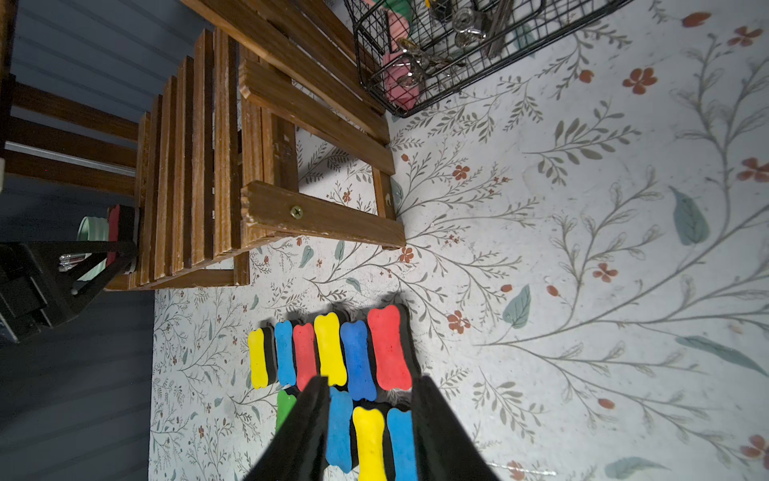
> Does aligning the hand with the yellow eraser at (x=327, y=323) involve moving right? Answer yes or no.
no
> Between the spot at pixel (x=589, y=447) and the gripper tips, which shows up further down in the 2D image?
the spot at pixel (x=589, y=447)
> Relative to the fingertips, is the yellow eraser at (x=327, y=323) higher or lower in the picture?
higher
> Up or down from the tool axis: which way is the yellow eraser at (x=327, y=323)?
down
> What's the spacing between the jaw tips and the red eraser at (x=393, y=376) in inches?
6.7 inches
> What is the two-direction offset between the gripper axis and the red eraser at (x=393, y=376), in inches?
0.7 inches to the right and 5.2 inches down
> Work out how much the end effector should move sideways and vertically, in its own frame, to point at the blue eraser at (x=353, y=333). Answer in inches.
0.8 inches to the left and 4.8 inches down
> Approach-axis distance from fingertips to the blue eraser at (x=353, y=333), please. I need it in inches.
5.7 inches
